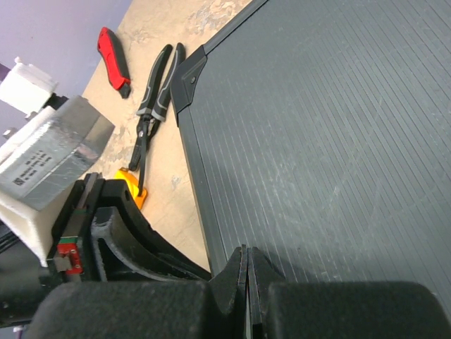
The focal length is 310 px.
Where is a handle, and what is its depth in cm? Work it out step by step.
Location: (159, 109)
Edge pixels: (157, 119), (181, 43)
Apparent size = sqrt((181 - 157)^2 + (119 - 43)^2) = 80 px
Real size ≈ 10.3 cm
Distance = focal length * real size / apparent size = 310 * 10.3 / 80 = 39.9 cm
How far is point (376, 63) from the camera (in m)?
0.142
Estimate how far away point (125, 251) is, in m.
0.169
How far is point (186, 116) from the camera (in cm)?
20.7
